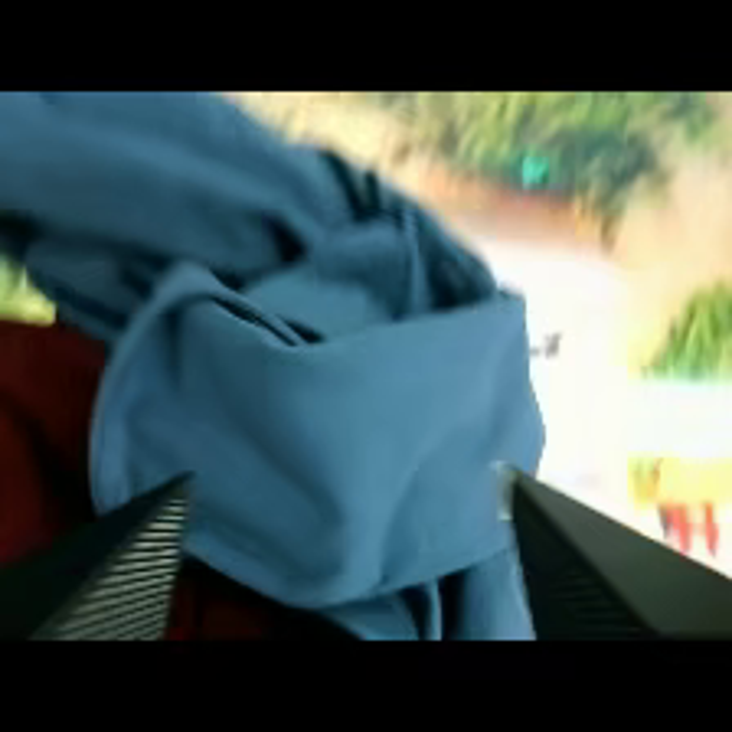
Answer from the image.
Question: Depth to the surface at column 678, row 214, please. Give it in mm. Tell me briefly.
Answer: About 431 mm from the camera.

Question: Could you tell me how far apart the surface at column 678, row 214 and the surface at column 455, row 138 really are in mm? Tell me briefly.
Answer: The distance is about 129 mm.

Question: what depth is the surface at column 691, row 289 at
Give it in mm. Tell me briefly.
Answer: Around 425 mm.

